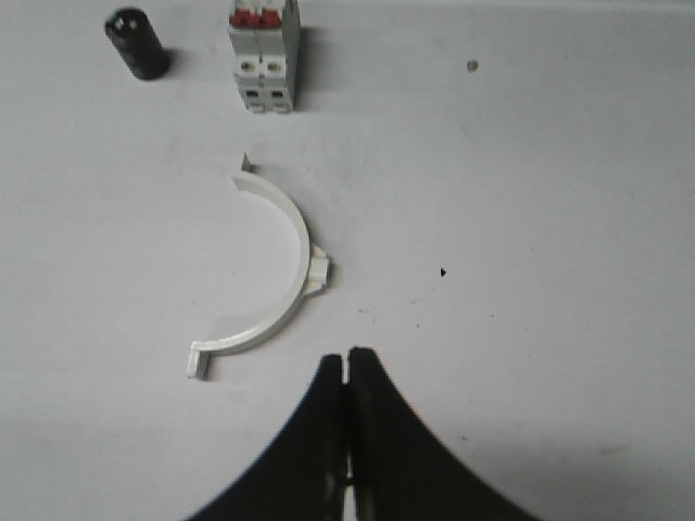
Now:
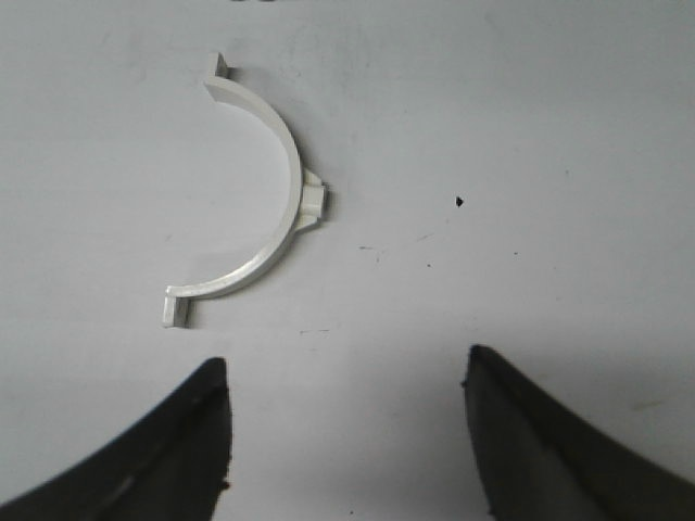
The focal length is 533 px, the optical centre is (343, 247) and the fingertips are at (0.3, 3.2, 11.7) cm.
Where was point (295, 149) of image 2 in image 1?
[305, 228]
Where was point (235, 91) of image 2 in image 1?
[256, 183]
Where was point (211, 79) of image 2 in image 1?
[237, 173]
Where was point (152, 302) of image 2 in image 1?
[177, 357]
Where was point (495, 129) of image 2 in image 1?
[471, 213]
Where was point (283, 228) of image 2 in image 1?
[293, 293]
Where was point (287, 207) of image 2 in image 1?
[297, 276]
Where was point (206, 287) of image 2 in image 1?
[226, 342]
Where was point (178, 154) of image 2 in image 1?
[206, 233]
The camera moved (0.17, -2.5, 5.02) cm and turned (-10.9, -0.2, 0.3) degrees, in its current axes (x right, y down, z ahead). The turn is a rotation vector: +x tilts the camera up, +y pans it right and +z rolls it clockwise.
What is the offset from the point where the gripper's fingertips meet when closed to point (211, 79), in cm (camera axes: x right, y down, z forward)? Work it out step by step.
In image 1: (237, 173)
Lens distortion: small
Corrected for the turn = (237, 173) rotated by (10.9, 0.2, -0.3) degrees = (233, 66)
Parallax in x = 233 - 211 = 22 px
Pixels from centre = 233 - 343 = -110 px
Depth = (focal length · move right - pixels from centre · move ahead) / parallax = (533 · 0.17 - (-110) · 5.02) / 22 = (90.61 - (-552.2)) / 22 = 642.81 / 22 = 29.2 cm
Right of the camera = (x - centre x) · depth / focal length = (211 - 343) · 29.2 / 533 = -7.2 cm
Down from the camera = (y - centre y) · depth / focal length = (79 - 247) · 29.2 / 533 = -9.2 cm
From the fingertips = (right, down, depth) - fingertips = (-7.2, -9.2, 29.2) - (0.3, 3.2, 11.7) = (-7.5, -12.4, 17.5) cm
Between the fingers? no
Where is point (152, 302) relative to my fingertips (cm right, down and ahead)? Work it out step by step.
In image 1: (177, 357)
Lens distortion: small
Corrected for the turn = (177, 357) rotated by (10.9, 0.2, -0.3) degrees = (183, 255)
Parallax in y = 255 - 302 = -47 px
Pixels from centre = 255 - 247 = 8 px
Depth = (focal length · move down - pixels from centre · move ahead) / parallax = (533 · (-2.5) - 8 · 5.02) / (-47) = (-1332.5 - 40.16) / (-47) = -1372.66 / (-47) = 29.2 cm
Right of the camera = (x - centre x) · depth / focal length = (152 - 343) · 29.2 / 533 = -10.5 cm
Down from the camera = (y - centre y) · depth / focal length = (302 - 247) · 29.2 / 533 = 3.0 cm
From the fingertips = (right, down, depth) - fingertips = (-10.5, 3.0, 29.2) - (0.3, 3.2, 11.7) = (-10.8, -0.2, 17.5) cm
Between the fingers? no
